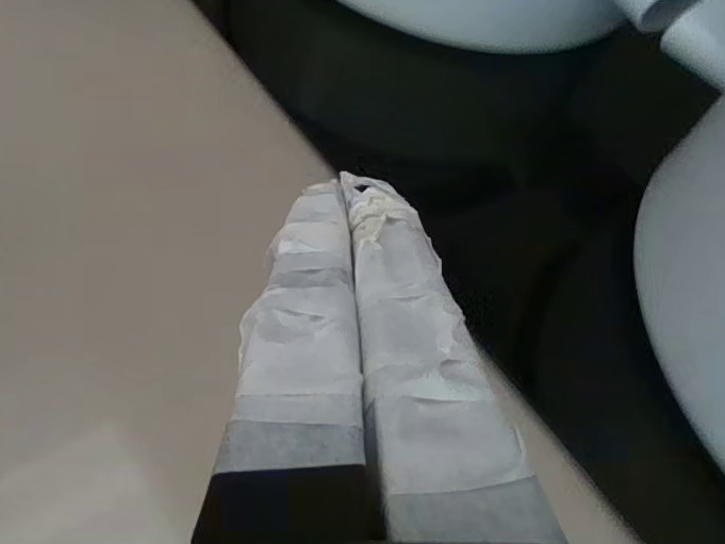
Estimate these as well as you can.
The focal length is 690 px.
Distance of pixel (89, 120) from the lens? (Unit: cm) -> 35.4 centimetres
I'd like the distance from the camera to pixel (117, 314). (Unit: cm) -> 30.2 centimetres
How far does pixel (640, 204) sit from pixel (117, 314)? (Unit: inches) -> 11.7 inches
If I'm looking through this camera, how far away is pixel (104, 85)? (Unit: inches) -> 14.5 inches
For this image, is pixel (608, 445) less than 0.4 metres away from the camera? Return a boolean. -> true
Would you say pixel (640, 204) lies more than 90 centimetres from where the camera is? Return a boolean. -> false
